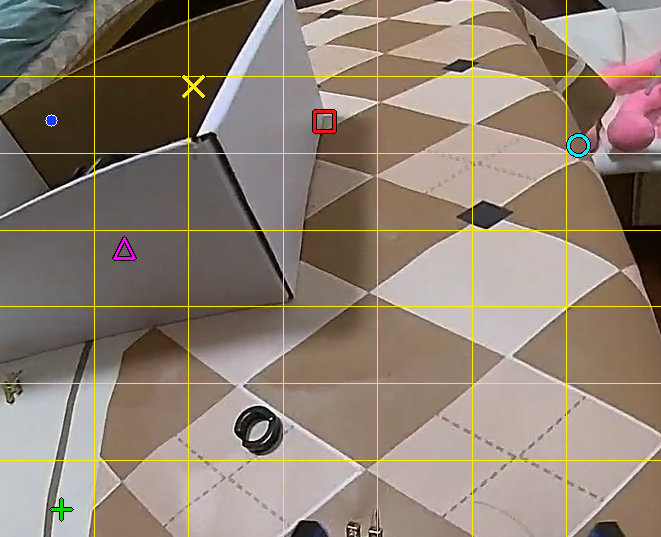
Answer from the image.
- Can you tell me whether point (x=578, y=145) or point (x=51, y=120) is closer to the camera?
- Point (x=578, y=145)
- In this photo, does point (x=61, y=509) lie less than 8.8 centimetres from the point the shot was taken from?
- No
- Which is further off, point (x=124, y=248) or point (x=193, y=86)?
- Point (x=193, y=86)
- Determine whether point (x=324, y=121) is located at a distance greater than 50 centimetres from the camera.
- No
